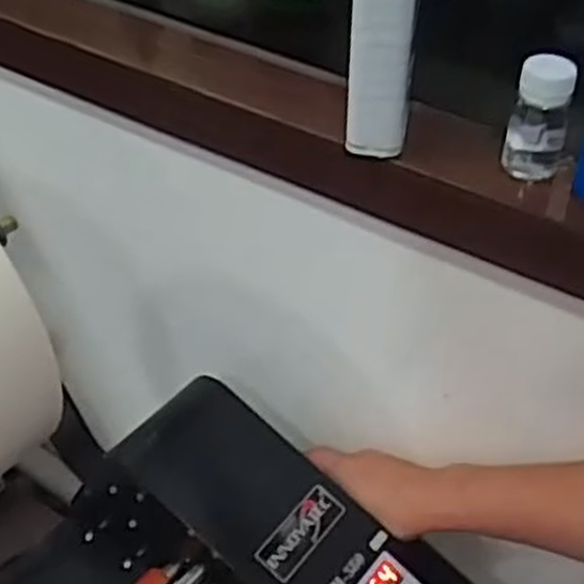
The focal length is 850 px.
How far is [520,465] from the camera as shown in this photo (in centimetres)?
63.8

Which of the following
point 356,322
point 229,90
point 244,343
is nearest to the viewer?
point 229,90

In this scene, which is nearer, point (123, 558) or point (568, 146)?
point (568, 146)

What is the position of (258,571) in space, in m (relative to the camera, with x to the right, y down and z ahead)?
(-0.025, 0.209, 0.634)

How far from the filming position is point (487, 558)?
0.748 metres

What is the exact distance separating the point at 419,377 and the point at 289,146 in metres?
0.212

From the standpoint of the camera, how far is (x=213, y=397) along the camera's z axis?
707 millimetres

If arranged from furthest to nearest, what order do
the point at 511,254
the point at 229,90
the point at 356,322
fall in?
the point at 356,322
the point at 229,90
the point at 511,254

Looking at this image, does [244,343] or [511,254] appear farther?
[244,343]

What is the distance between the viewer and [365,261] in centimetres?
62.9

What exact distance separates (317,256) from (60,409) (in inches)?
8.72

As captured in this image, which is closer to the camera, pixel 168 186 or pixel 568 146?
pixel 568 146

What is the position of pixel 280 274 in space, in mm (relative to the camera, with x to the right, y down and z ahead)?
(-9, -14, 697)

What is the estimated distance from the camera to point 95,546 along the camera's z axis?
2.491 feet

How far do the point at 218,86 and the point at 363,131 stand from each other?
12.6cm

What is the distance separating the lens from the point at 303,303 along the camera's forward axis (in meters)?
0.701

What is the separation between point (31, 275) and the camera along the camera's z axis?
90.3 centimetres

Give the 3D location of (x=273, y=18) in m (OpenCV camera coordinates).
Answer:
(-0.014, -0.205, 0.646)

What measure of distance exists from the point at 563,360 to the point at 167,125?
34.5 cm

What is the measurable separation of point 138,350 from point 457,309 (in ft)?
1.246

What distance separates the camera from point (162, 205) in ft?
2.404

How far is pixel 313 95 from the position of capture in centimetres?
60.6

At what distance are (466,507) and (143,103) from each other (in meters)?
0.392
